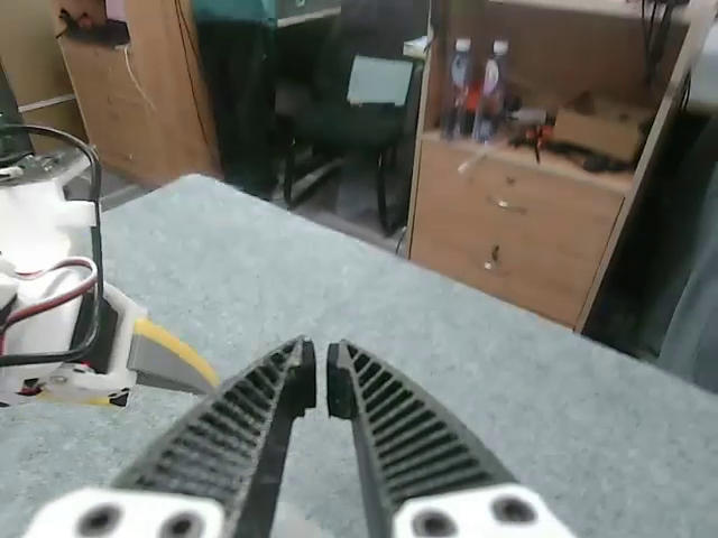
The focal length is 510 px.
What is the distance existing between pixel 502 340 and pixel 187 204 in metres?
0.456

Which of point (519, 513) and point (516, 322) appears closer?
point (519, 513)

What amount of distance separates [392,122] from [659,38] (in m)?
0.904

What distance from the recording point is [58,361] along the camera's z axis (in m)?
0.216

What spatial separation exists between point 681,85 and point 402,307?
86.8 centimetres

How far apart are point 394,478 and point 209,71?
203.2 cm

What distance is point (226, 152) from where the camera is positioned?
2080 millimetres

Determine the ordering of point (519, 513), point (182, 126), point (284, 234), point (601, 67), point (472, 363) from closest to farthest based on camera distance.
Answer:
point (519, 513), point (472, 363), point (284, 234), point (601, 67), point (182, 126)

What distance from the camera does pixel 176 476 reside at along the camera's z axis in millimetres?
84

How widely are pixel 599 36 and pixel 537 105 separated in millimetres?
204

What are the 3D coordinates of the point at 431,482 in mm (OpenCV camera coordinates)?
(13, 37, 86)

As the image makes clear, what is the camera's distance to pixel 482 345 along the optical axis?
1.664ft

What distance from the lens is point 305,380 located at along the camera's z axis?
0.126m

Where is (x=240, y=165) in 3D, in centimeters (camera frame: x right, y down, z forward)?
(-44.9, -39.7, 206.4)

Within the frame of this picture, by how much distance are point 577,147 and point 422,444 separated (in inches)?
49.10

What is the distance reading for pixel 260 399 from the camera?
10.6cm

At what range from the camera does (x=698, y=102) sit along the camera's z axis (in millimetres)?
1083

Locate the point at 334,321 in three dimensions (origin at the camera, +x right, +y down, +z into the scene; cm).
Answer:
(-1.7, 6.1, 53.2)

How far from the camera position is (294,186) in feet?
6.799

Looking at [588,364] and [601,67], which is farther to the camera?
[601,67]

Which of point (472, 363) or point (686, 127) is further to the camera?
point (686, 127)

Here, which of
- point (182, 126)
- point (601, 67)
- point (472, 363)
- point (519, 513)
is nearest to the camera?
point (519, 513)

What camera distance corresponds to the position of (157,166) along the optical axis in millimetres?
1979
